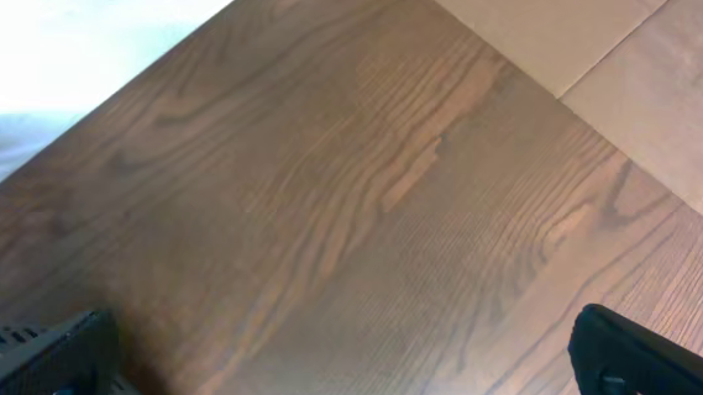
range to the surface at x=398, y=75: 0.533m
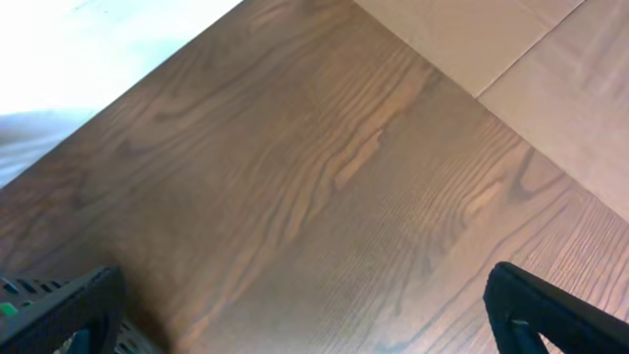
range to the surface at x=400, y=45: 0.556m
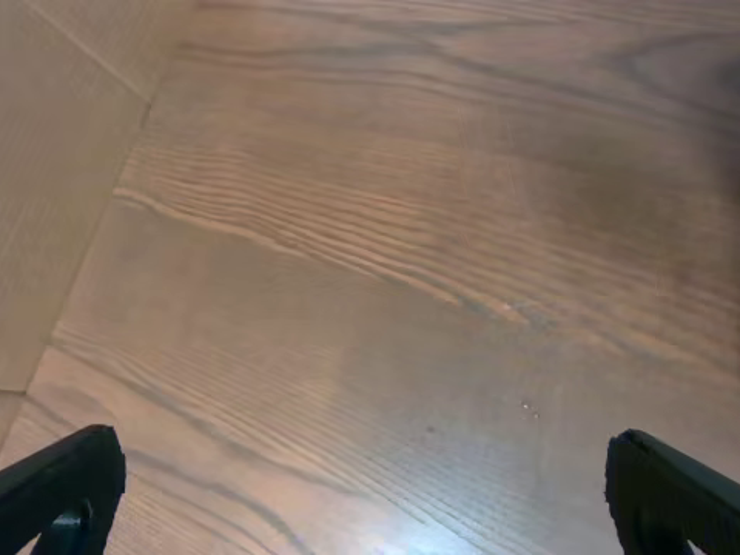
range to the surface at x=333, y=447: 0.447m
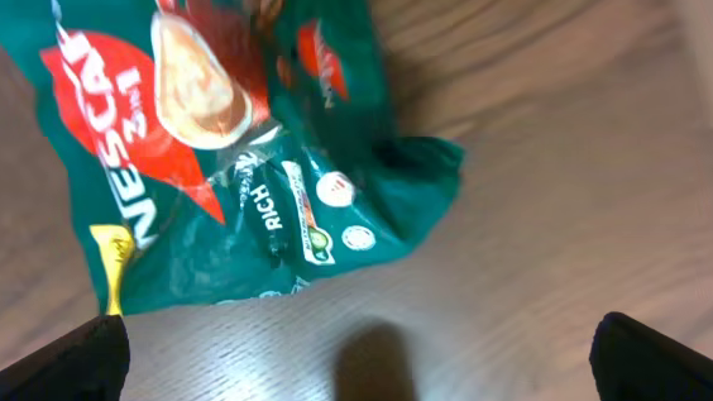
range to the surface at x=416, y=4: 0.248m
